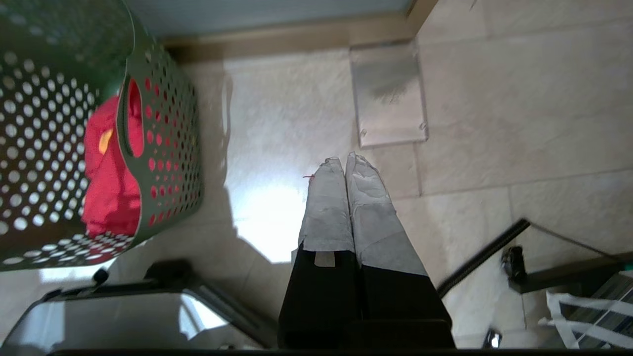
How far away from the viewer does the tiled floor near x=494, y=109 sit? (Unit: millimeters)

roughly 754 millimeters

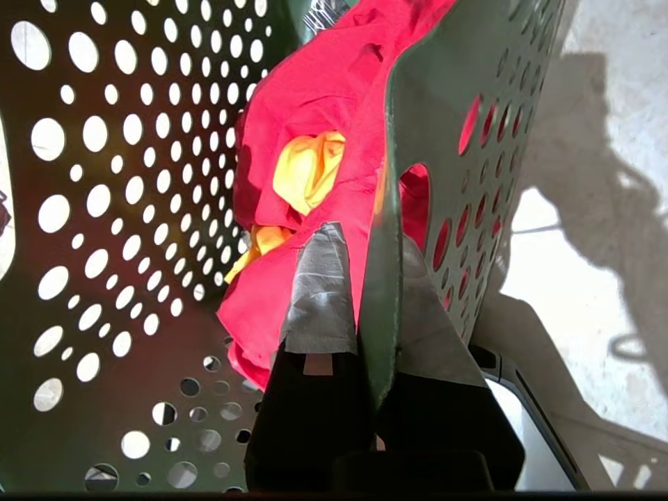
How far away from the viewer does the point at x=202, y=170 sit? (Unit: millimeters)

roughly 288 millimeters

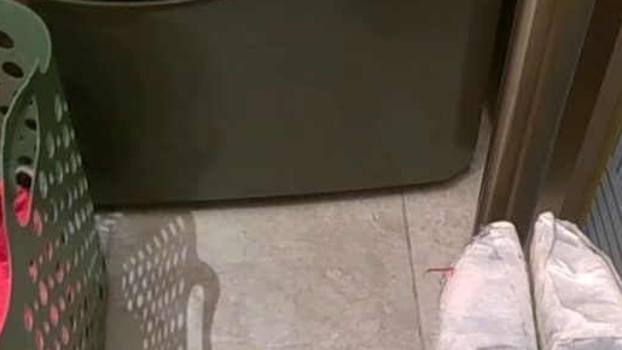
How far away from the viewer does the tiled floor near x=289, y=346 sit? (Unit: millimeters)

roughly 853 millimeters

